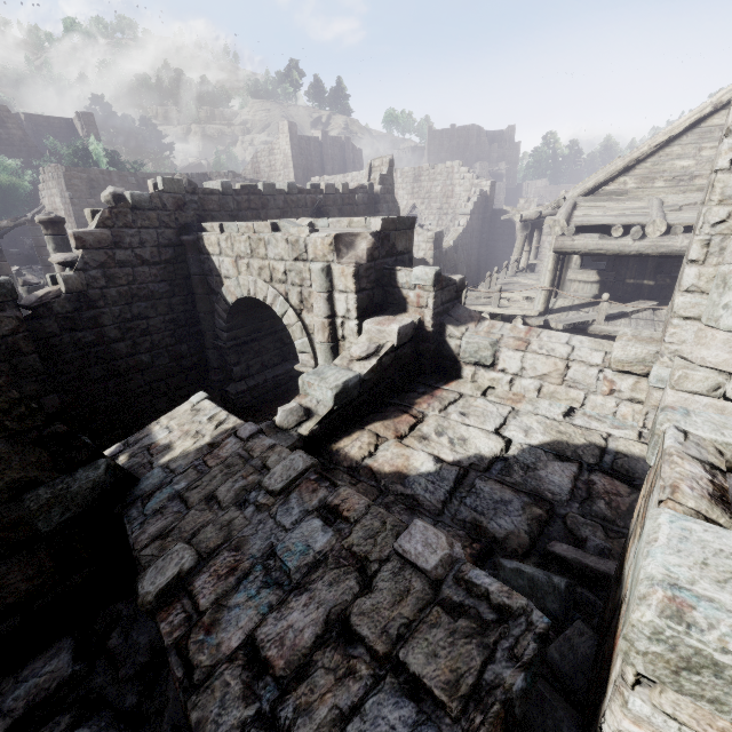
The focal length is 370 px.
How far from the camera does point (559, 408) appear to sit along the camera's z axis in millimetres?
6012

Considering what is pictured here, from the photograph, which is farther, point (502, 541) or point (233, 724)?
point (502, 541)

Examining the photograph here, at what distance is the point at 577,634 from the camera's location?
2.35 meters

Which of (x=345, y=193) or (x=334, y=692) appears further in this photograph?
(x=345, y=193)

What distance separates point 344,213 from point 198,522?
13812mm

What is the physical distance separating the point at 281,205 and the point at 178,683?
39.9 ft

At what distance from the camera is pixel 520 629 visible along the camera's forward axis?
1.46 meters

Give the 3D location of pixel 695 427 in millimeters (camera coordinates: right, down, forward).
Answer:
(1596, 296, 1771)

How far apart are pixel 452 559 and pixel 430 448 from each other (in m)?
3.43

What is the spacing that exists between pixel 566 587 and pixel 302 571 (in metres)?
2.01

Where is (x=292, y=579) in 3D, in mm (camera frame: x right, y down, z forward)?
(-407, 1177, 2020)

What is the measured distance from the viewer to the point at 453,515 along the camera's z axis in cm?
405

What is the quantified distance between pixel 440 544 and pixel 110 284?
30.3ft

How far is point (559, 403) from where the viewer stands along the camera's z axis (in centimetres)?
618

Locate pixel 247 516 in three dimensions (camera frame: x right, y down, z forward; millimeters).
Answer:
(-835, 1061, 2582)

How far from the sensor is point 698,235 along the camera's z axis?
4.30 m

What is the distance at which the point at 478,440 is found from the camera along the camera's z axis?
528 centimetres

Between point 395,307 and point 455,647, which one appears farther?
point 395,307

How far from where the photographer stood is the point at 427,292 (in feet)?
22.0

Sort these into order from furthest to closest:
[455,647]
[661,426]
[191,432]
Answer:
[191,432] → [661,426] → [455,647]

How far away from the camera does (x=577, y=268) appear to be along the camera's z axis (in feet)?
39.7

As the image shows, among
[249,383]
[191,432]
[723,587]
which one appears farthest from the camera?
[249,383]

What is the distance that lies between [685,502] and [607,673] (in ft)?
2.51
